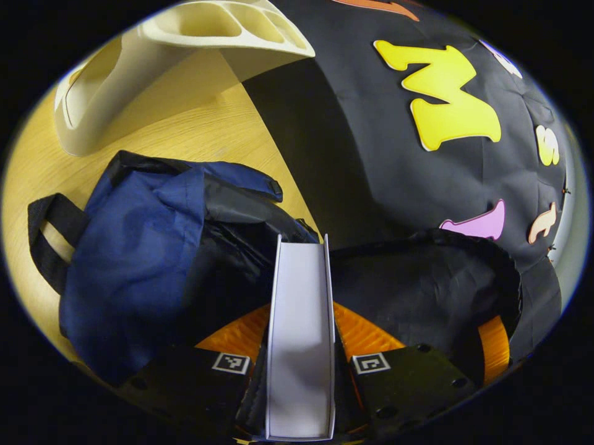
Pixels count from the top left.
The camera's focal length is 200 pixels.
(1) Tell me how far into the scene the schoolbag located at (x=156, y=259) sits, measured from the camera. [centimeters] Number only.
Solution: 11.0
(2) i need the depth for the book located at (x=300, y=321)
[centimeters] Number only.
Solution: 10.1
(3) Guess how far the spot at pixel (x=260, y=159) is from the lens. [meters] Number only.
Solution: 0.359
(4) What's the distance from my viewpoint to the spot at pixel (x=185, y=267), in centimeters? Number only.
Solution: 13.8
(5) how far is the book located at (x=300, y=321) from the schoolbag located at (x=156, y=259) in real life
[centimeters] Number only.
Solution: 10.8
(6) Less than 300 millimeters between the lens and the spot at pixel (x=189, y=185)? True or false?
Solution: True.
